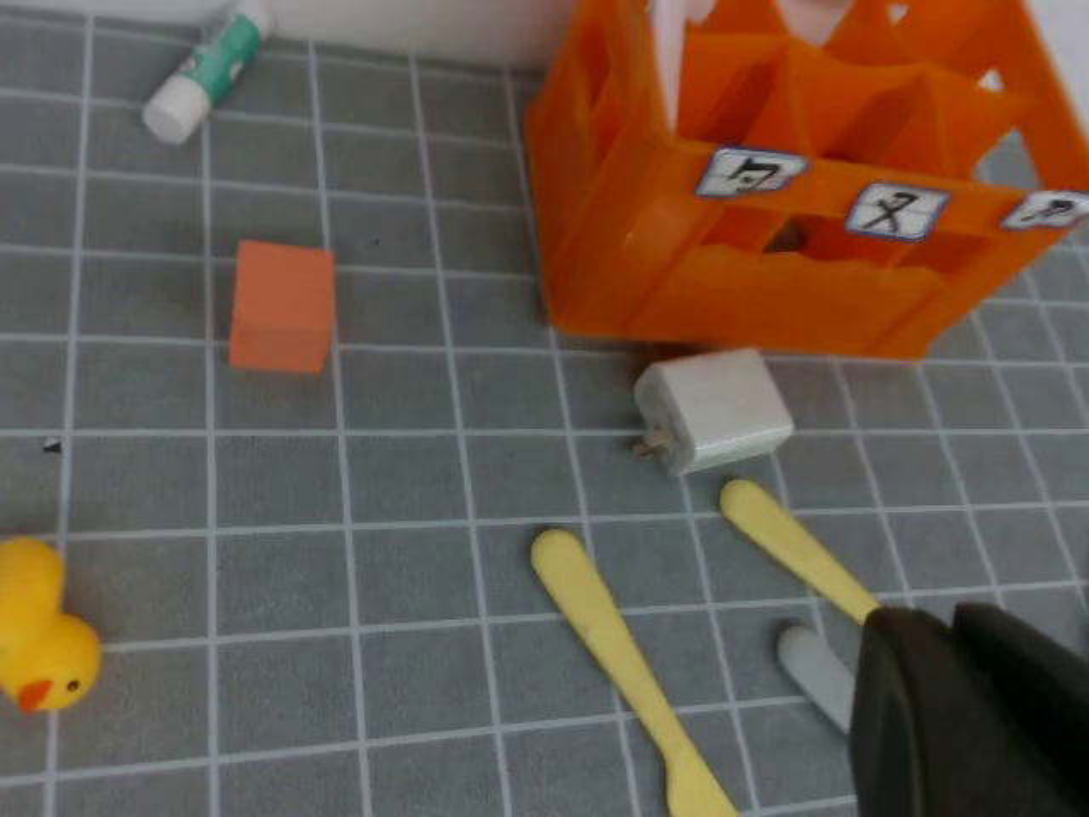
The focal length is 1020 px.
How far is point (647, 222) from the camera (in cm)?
39.3
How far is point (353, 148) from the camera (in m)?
0.479
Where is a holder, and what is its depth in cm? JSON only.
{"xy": [766, 274], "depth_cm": 43.5}
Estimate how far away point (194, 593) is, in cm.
36.3
